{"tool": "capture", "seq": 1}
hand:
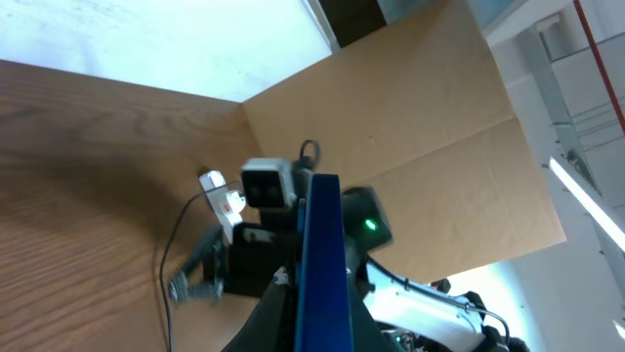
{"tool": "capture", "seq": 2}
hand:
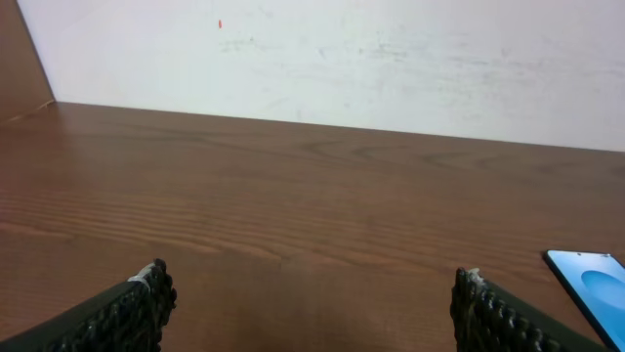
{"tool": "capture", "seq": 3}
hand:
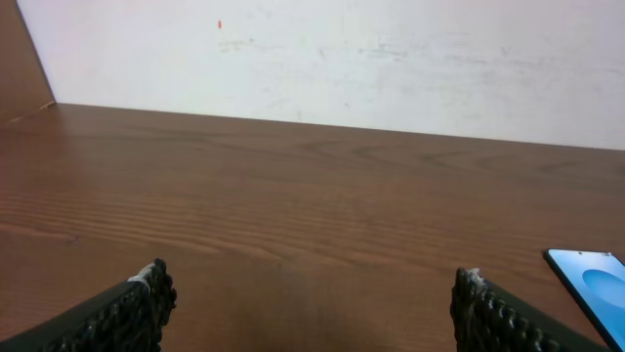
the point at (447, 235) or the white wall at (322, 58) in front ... the point at (447, 235)
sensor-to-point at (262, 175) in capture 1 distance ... 28.2 centimetres
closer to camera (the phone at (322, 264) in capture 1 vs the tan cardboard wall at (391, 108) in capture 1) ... the phone
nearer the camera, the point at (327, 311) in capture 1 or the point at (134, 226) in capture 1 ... the point at (327, 311) in capture 1
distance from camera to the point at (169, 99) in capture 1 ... 71.2 centimetres
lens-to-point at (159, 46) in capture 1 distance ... 52.7 centimetres
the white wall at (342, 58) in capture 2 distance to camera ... 55.6 centimetres
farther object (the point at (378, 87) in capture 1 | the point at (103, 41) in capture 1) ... the point at (378, 87) in capture 1
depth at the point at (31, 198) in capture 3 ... 38.2 centimetres
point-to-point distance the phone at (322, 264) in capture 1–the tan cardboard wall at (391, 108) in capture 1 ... 96.7 centimetres
